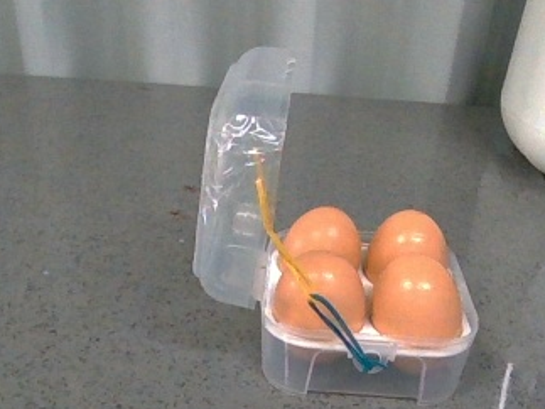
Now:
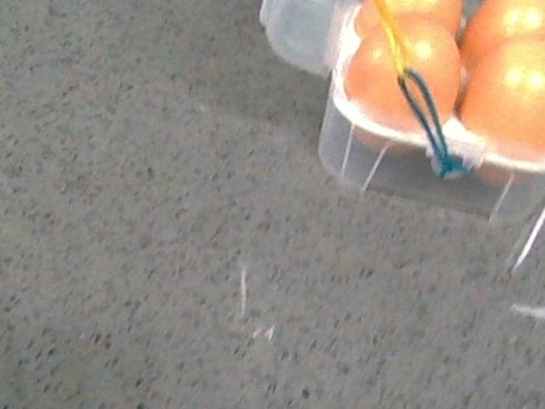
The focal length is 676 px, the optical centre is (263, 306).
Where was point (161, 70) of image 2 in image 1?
[123, 321]
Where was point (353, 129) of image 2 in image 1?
[287, 346]
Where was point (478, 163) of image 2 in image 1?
[392, 358]
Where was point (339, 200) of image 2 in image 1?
[285, 406]
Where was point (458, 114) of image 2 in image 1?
[370, 320]
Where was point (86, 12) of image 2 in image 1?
[58, 284]
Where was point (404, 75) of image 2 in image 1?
[312, 299]
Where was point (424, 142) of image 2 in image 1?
[344, 348]
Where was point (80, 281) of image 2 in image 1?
out of view
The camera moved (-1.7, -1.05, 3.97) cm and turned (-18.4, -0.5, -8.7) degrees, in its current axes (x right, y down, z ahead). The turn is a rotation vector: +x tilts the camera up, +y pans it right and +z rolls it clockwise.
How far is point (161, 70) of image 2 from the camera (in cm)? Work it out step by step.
Same point in image 1: (123, 321)
Lens distortion: small
Corrected for the turn = (123, 321) rotated by (18.4, 0.5, 8.7) degrees = (139, 76)
Parallax in x = 139 − 161 = -22 px
Pixels from centre = 139 − 263 = -124 px
Depth = (focal length × move right − pixels from centre × move ahead) ÷ parallax = (676 × (-1.7) − (-124) × 3.97) ÷ (-22) = (-1149.2 − (-492.28)) ÷ (-22) = -656.92 ÷ (-22) = 29.9 cm
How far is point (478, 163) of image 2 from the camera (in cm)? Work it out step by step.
Same point in image 1: (392, 358)
Lens distortion: small
Corrected for the turn = (392, 358) rotated by (18.4, 0.5, 8.7) degrees = (408, 158)
Parallax in x = 408 − 478 = -70 px
Pixels from centre = 408 − 263 = 145 px
Depth = (focal length × move right − pixels from centre × move ahead) ÷ parallax = (676 × (-1.7) − 145 × 3.97) ÷ (-70) = (-1149.2 − 575.65) ÷ (-70) = -1724.85 ÷ (-70) = 24.6 cm
